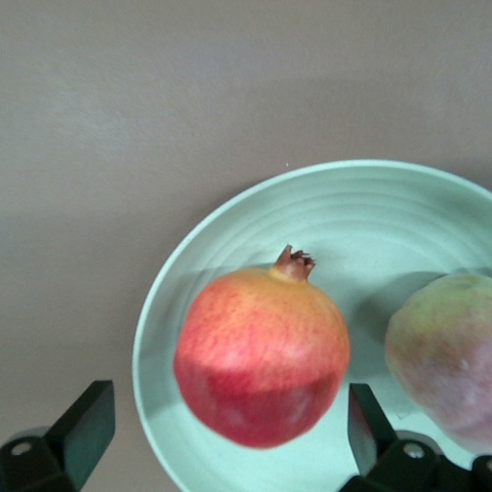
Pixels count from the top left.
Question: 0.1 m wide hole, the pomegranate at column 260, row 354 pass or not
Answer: yes

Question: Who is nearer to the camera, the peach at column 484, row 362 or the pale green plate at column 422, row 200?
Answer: It's the peach.

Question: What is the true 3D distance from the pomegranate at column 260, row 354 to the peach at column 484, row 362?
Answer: About 8.3 cm.

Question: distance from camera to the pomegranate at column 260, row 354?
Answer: 15.0 cm from the camera.

